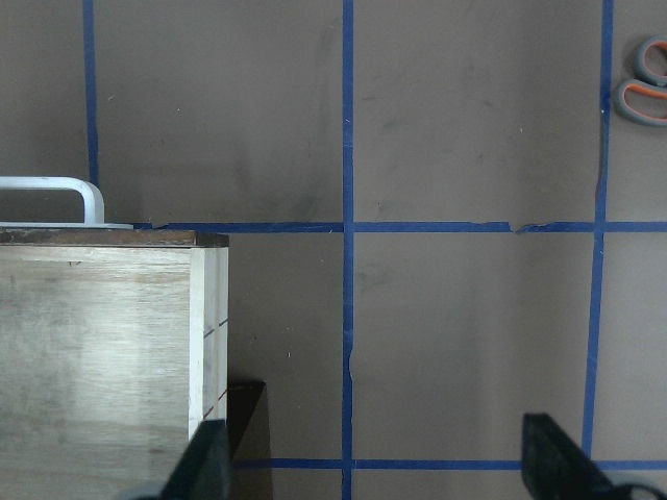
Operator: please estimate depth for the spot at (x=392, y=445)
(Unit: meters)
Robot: About 0.482 m
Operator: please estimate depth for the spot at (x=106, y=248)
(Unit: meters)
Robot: About 0.350 m
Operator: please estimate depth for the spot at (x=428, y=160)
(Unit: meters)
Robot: About 0.452 m
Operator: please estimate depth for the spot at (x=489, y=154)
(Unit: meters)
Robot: About 0.450 m
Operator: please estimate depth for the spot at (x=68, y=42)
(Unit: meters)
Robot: About 0.448 m
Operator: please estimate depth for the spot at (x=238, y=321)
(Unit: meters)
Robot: About 0.473 m
